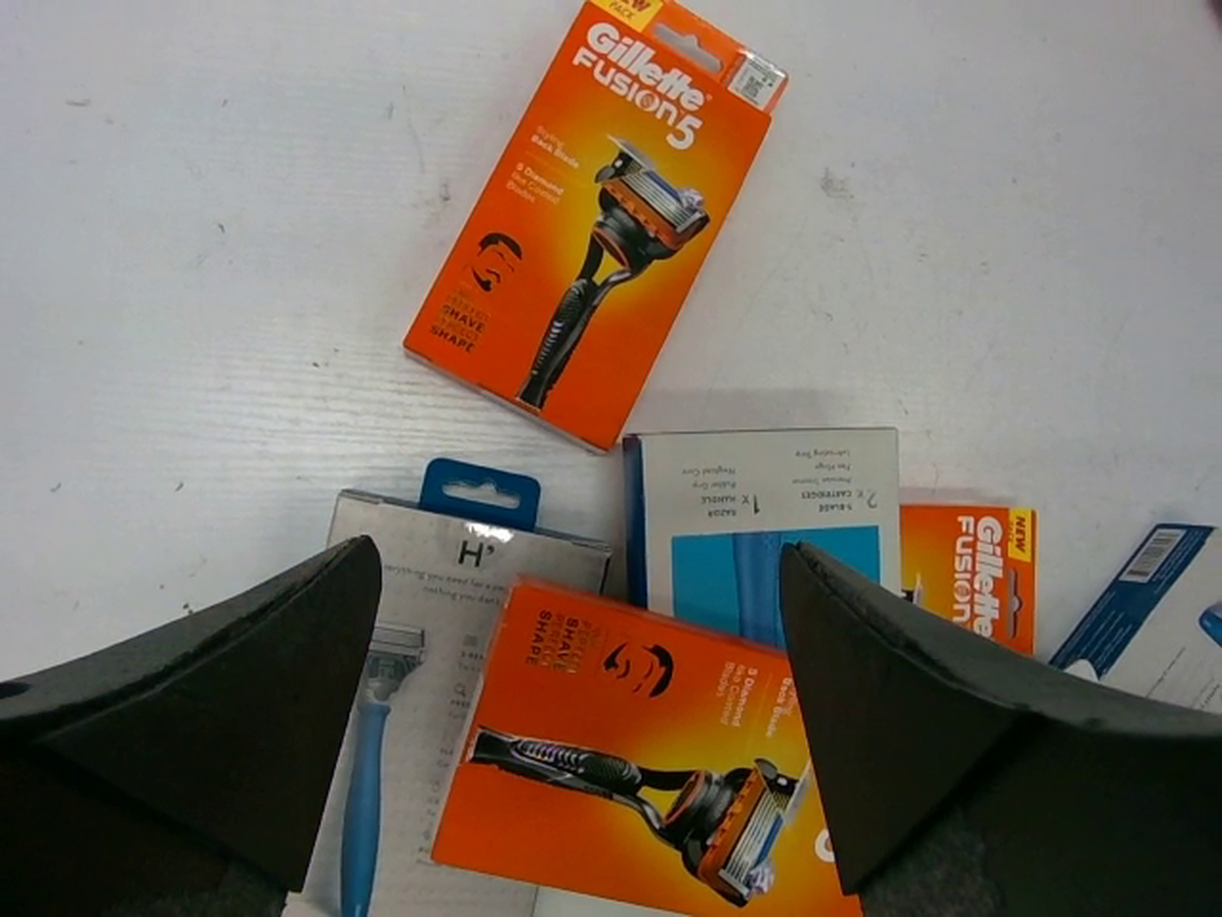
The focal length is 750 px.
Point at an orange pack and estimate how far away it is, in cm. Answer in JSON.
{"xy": [566, 277], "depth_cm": 32.4}
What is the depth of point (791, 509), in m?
0.304
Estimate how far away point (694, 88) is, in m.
0.339
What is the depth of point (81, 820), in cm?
6.5
